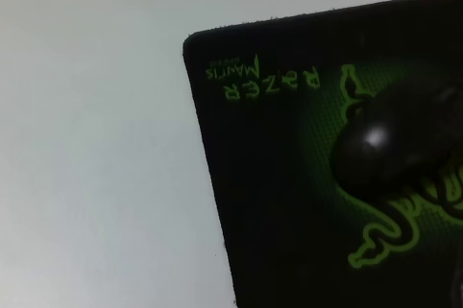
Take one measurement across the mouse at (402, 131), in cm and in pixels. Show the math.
Actual size: about 6.0 cm
Edge pixels: (382, 91), (425, 176)
Apparent size = sqrt((425 - 382)^2 + (176 - 91)^2) = 95 px
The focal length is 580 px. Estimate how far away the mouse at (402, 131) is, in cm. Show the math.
Distance = focal length * actual size / apparent size = 580 * 6.0 / 95 = 36.6 cm
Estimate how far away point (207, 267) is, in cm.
35.8
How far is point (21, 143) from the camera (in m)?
0.408
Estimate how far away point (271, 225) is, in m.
0.368
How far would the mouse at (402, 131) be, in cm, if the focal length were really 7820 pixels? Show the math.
Distance = focal length * actual size / apparent size = 7820 * 6.0 / 95 = 493.9 cm
